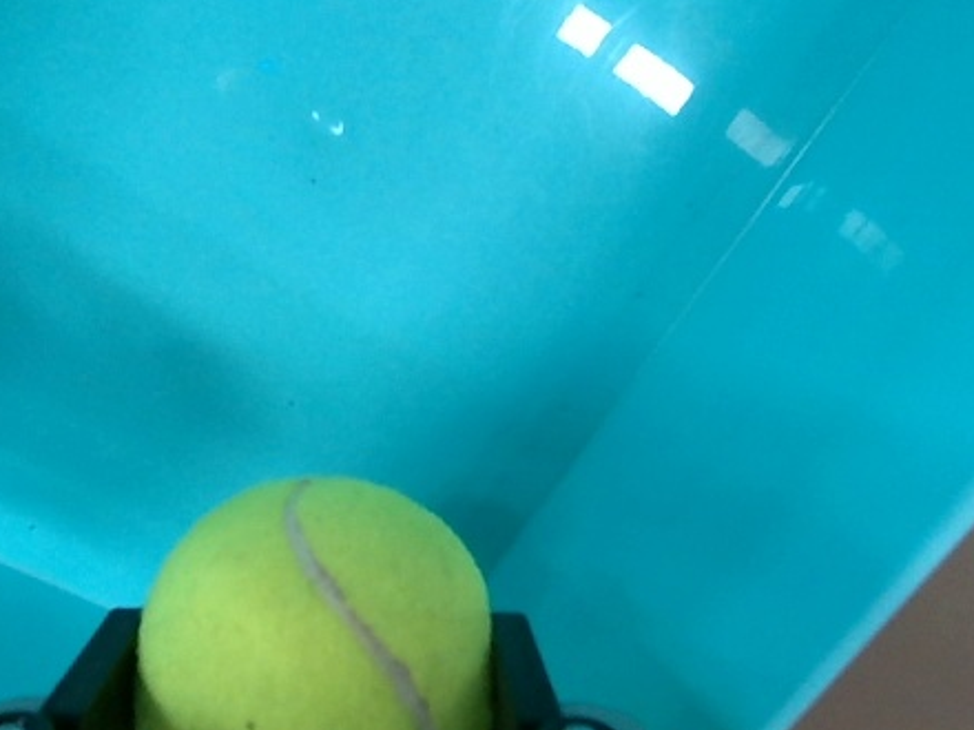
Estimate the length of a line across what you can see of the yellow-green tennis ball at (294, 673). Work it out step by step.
Actual size ≈ 5.5 cm
Endpoints: (140, 673), (488, 673)
Size in pixels = 488 - 140 = 348 px
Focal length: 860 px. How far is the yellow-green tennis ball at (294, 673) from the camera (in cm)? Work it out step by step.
Depth = focal length · actual size / size in pixels = 860 · 5.5 / 348 = 13.6 cm
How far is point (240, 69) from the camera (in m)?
0.203
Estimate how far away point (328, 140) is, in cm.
21.0
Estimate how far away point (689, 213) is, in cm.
22.4
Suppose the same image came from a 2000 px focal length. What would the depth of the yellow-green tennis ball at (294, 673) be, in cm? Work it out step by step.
Depth = focal length · actual size / size in pixels = 2000 · 5.5 / 348 = 31.6 cm
